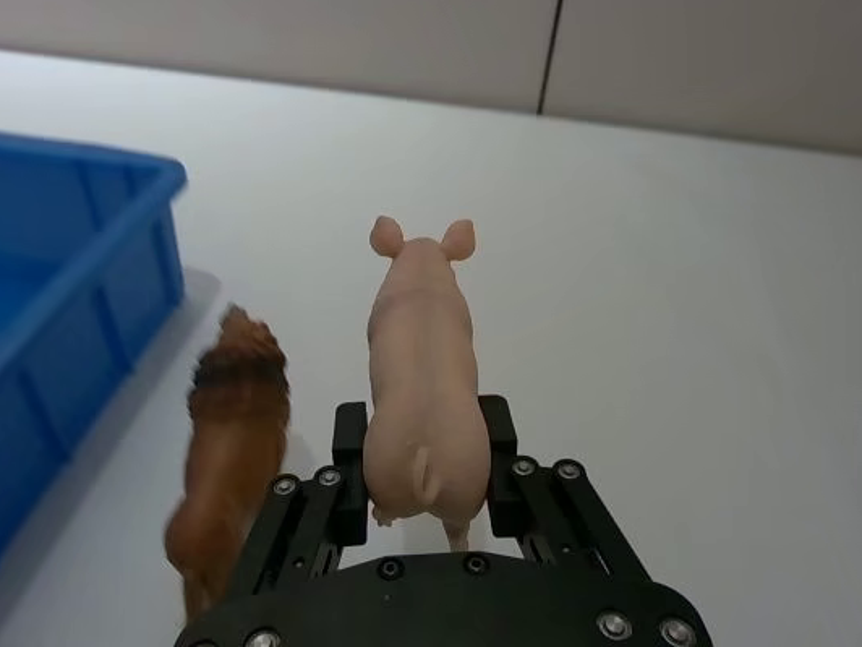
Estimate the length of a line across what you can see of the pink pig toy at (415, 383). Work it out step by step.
True span ≈ 2.6 cm
Edge pixels: (372, 382), (477, 385)
Apparent span = √((477 − 372)² + (385 − 382)²) = 105 px
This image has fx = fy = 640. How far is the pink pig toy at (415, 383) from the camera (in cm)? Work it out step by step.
Depth = focal length × true span ÷ apparent span = 640 × 2.6 ÷ 105 = 15.8 cm
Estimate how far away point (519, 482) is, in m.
0.14
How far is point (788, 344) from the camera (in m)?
0.32
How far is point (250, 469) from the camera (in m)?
0.20
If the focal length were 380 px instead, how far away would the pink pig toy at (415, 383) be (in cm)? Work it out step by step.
Depth = focal length × true span ÷ apparent span = 380 × 2.6 ÷ 105 = 9.4 cm
